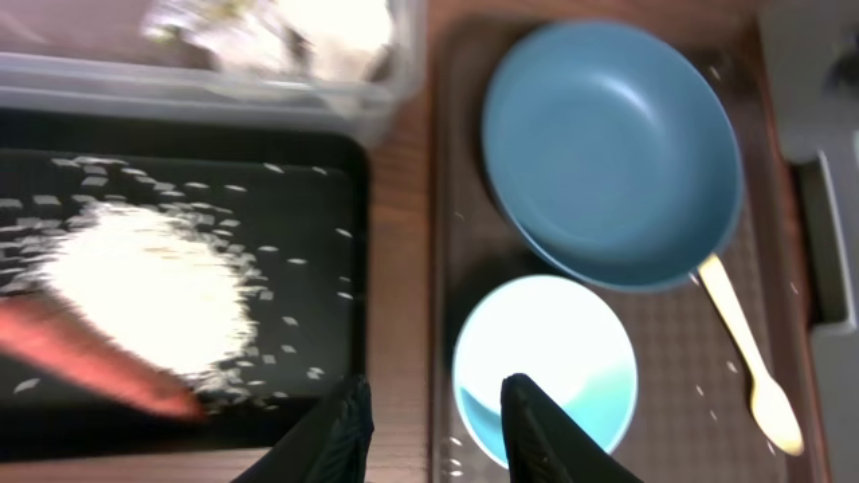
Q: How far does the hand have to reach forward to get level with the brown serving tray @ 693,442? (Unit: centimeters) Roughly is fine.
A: Roughly 16 centimeters ahead of the tips.
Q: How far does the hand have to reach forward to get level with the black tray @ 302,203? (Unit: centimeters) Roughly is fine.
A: Roughly 21 centimeters ahead of the tips.
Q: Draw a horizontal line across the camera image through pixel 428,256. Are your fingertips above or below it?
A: In the camera image, the fingertips are below pixel 428,256.
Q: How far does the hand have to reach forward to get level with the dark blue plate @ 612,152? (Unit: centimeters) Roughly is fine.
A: Roughly 29 centimeters ahead of the tips.
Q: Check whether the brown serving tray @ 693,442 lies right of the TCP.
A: Yes
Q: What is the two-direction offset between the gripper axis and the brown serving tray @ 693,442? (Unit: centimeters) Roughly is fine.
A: Go 20 centimeters right and 21 centimeters down.
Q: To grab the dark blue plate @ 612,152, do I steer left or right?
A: Right, judging by the image.
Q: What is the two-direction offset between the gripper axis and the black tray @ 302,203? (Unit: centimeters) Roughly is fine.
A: Move the gripper 9 centimeters left and 4 centimeters down.
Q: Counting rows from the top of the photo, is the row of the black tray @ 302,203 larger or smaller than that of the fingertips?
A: The row number is smaller for the black tray @ 302,203.
